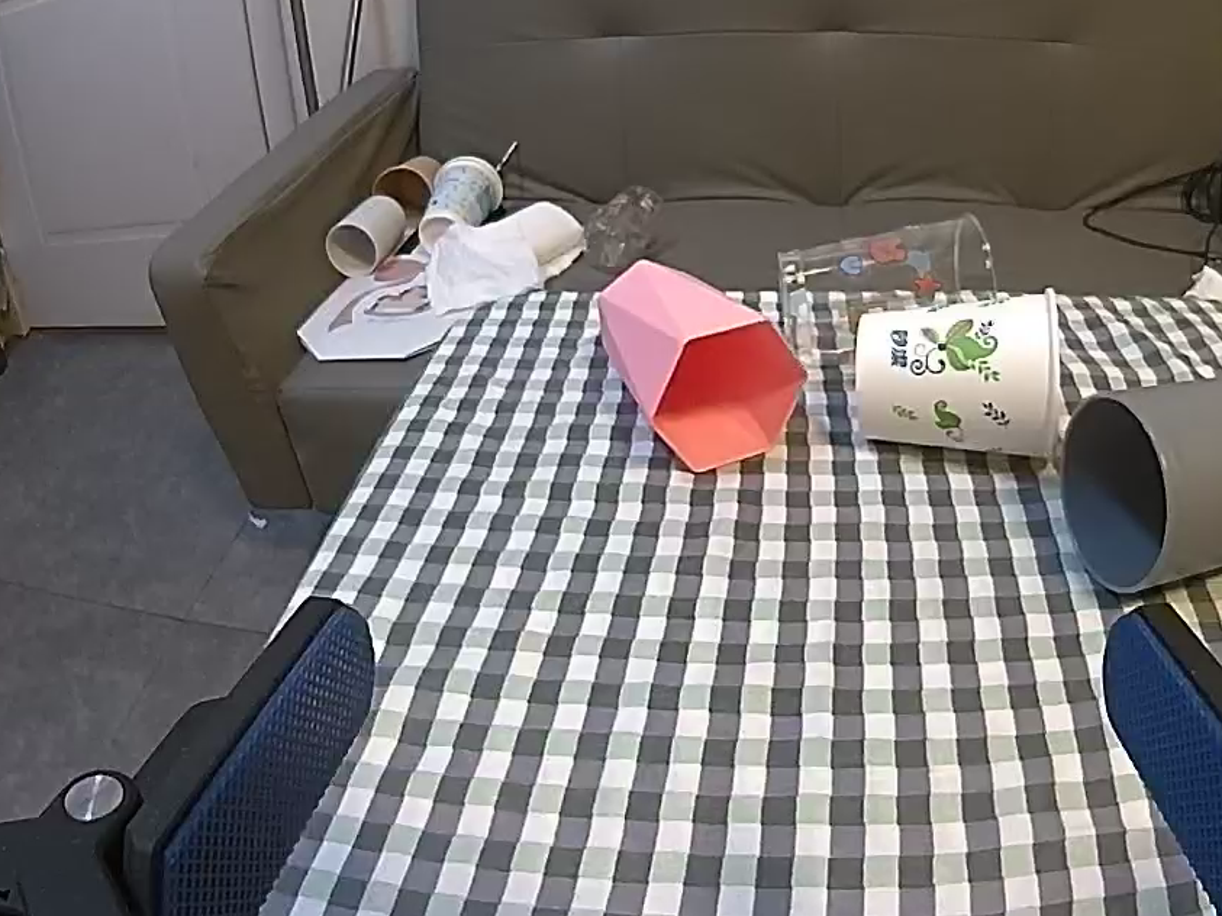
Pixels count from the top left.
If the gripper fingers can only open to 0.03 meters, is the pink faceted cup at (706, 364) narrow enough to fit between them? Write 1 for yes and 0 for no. 0
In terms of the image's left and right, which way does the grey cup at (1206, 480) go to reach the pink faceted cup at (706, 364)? left
